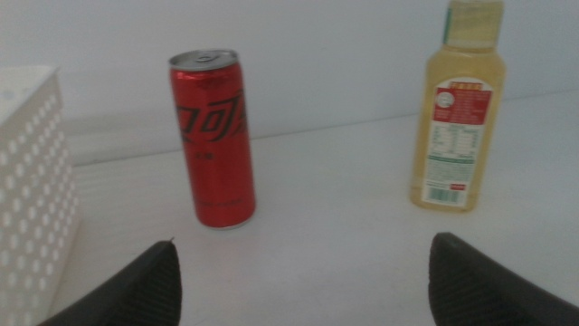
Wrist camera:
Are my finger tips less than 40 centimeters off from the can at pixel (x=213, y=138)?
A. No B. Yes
B.
